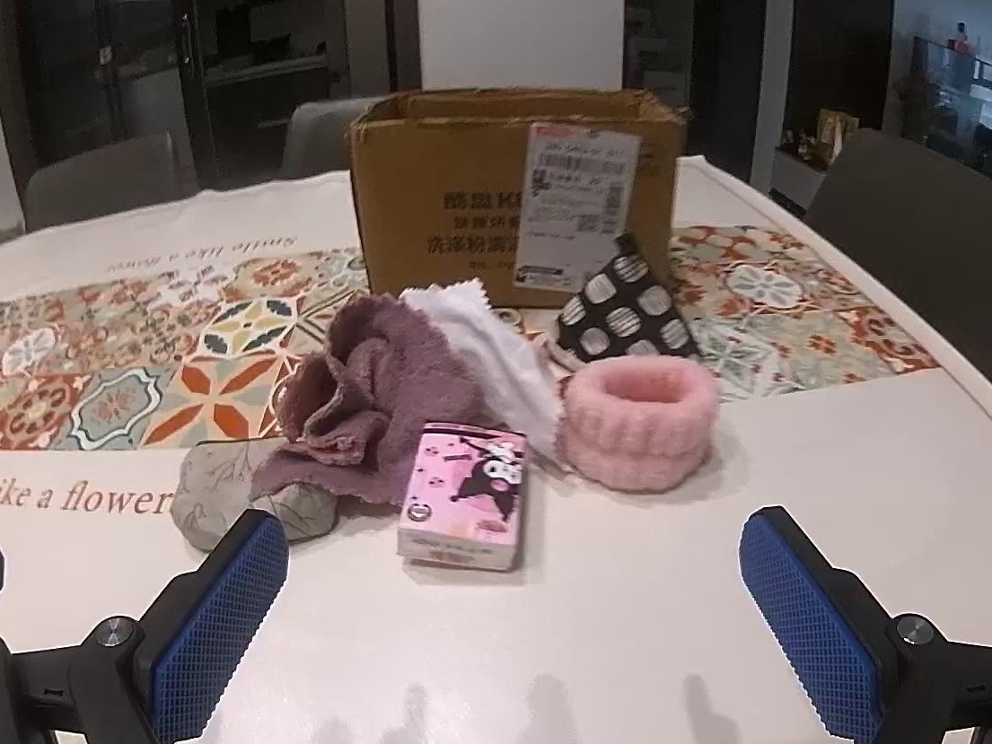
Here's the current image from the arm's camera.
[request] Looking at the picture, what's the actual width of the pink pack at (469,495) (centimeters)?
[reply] 5cm
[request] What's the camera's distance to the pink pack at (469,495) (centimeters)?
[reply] 24cm
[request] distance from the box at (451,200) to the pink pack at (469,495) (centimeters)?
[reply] 22cm
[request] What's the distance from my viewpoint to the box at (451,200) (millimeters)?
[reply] 372mm
